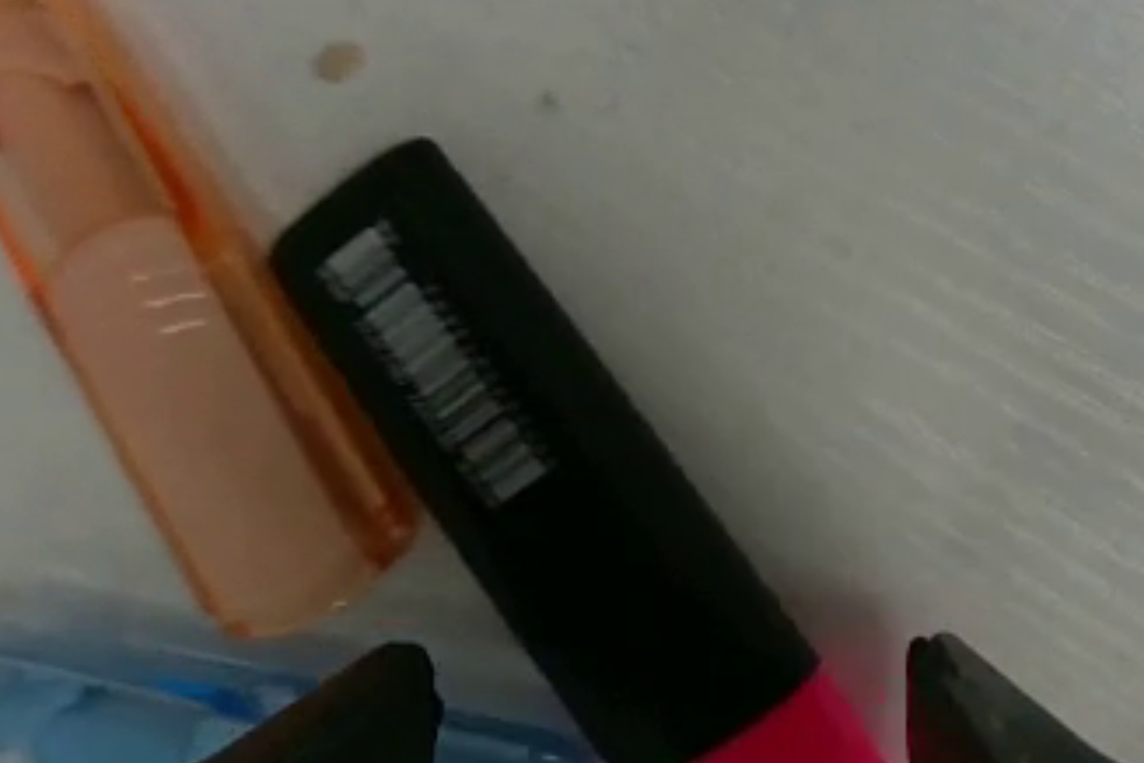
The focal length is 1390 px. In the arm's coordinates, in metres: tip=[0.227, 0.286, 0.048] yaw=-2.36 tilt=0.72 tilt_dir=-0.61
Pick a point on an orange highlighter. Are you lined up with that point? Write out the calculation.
Orange highlighter: pixel (155, 271)
Spot straight below the gripper: (668, 668)
Offset right in the picture ≈ -0.055 m
Offset up in the picture ≈ 0.044 m
Picture right, in the arm's axes = (cos(yaw), sin(yaw)) = (cos(-2.36), sin(-2.36)) = (-0.710, -0.704)
Picture up, in the arm's axes = (-sin(yaw), cos(yaw)) = (0.704, -0.710)
Move = offset right × picture right + offset up × picture up = -0.055 × (-0.710, -0.704) + 0.044 × (0.704, -0.710) = (0.070, 0.007) m
New position = tip + move = (0.227, 0.286) + (0.070, 0.007) = (0.297, 0.293) m
Length of the move = √(0.070² + 0.007²) = 0.070 m
Lined up (within 0.02 m)? 0.070 ≥ 0.02, so no
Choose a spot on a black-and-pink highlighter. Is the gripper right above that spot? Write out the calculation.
Black-and-pink highlighter: pixel (575, 519)
Spot straight below the gripper: (668, 668)
Offset right in the picture ≈ -0.009 m
Offset up in the picture ≈ 0.016 m
Picture right, in the arm's axes = (cos(yaw), sin(yaw)) = (cos(-2.36), sin(-2.36)) = (-0.710, -0.704)
Picture up, in the arm's axes = (-sin(yaw), cos(yaw)) = (0.704, -0.710)
Move = offset right × picture right + offset up × picture up = -0.009 × (-0.710, -0.704) + 0.016 × (0.704, -0.710) = (0.018, -0.005) m
New position = tip + move = (0.227, 0.286) + (0.018, -0.005) = (0.245, 0.281) m
Length of the move = √(0.018² + (-0.005)²) = 0.019 m
Lined up (within 0.02 m)? 0.019 < 0.02, so yes
